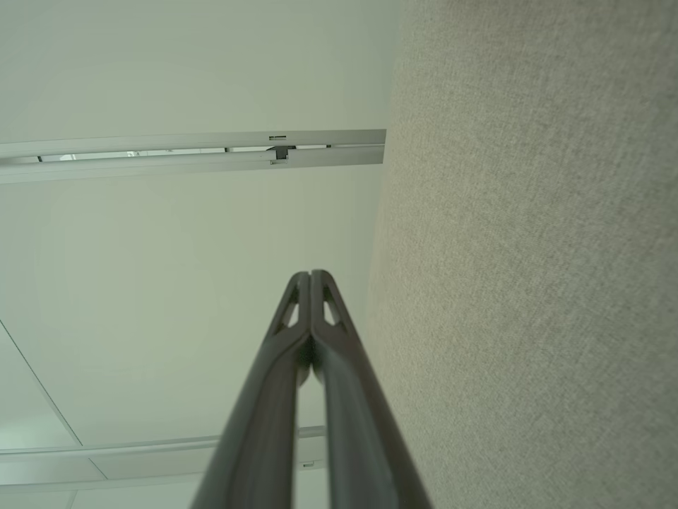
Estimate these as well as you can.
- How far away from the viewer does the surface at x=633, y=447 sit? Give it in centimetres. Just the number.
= 13.9
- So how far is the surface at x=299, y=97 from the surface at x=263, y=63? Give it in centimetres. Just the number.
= 8.9
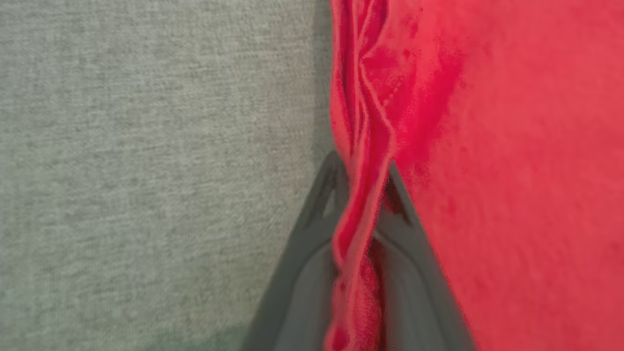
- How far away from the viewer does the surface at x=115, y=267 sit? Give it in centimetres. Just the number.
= 9.9
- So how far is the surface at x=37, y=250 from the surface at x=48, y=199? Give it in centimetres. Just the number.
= 1.1
